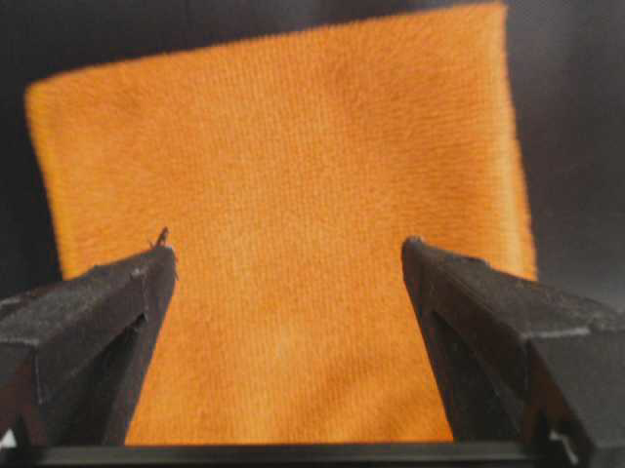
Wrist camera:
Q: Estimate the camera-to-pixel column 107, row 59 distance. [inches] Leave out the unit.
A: 8.0
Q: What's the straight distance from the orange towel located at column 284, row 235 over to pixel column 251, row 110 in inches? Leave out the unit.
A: 1.6
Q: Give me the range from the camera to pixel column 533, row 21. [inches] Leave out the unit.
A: 7.7
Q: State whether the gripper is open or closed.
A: The gripper is open.
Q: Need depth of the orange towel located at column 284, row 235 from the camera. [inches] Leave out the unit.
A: 7.9
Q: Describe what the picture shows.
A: An orange cloth lies spread out on a dark surface, with the two dark fingers of a gripper reaching in from the bottom corners.
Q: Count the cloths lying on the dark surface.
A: There is one cloth.
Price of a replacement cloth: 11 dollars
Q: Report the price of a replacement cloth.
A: A replacement cloth costs 11 dollars.
